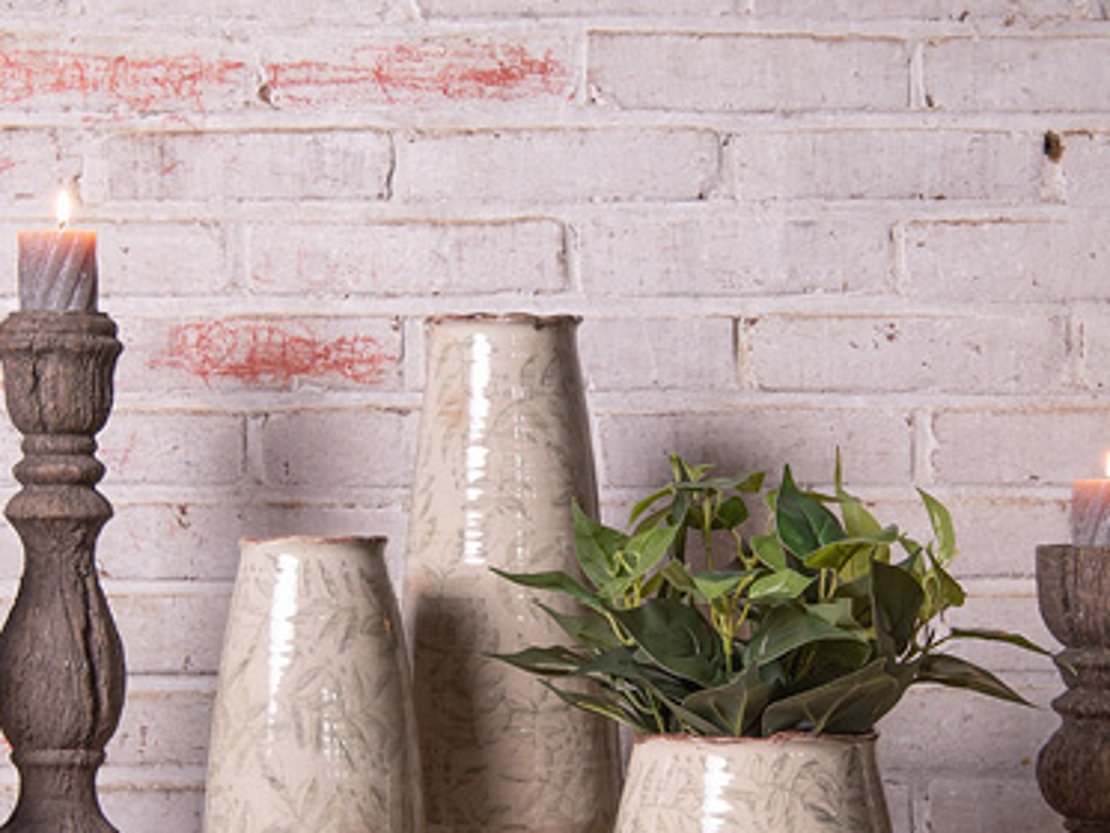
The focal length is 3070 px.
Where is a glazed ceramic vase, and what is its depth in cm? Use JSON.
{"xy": [471, 614], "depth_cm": 174.5}
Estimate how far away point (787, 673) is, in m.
1.662
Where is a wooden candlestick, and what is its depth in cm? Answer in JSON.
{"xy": [61, 664], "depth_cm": 173.7}
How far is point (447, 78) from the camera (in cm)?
193.3
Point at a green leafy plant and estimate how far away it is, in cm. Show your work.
Location: (757, 611)
Edges: (507, 575), (1043, 653)
Apparent size = √((1043 - 507)² + (653 - 575)²) = 542 px
True size ≈ 29.4 cm
Distance from the camera = focal length × true size / apparent size = 3070 × 29.4 / 542 = 166.5 cm
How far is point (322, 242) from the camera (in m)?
1.931
